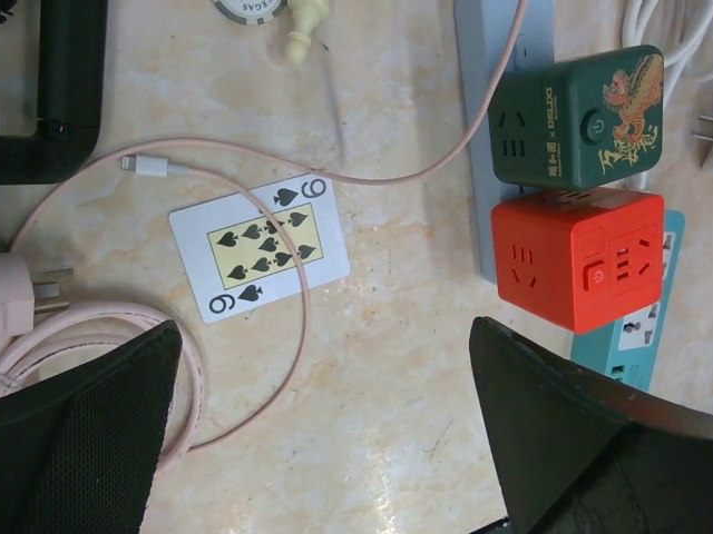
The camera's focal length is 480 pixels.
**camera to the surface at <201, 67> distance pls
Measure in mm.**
225 mm

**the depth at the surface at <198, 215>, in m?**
0.241 m

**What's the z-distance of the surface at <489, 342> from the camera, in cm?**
13.4 cm

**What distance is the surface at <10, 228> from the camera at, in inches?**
8.3 in

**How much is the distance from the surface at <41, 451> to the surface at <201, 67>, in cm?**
19.9 cm

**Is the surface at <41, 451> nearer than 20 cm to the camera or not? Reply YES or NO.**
YES

